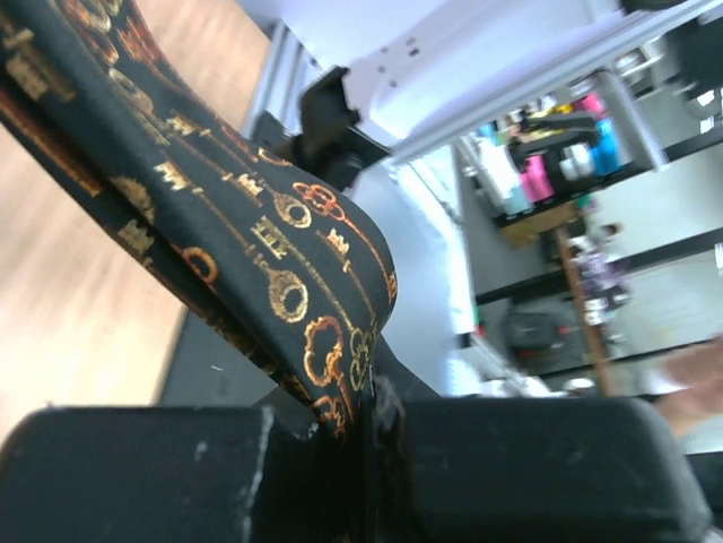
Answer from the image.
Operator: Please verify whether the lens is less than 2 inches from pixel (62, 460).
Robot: yes
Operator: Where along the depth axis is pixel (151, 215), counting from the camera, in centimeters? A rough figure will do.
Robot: I'd say 8 centimeters.
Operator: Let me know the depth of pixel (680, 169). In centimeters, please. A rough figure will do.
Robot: 431 centimeters, roughly.
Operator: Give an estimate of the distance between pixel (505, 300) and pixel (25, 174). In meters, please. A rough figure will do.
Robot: My estimate is 3.94 meters.
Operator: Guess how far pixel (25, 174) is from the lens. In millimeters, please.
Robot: Pixel (25, 174) sits about 281 millimeters away.
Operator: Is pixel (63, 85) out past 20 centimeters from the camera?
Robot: no
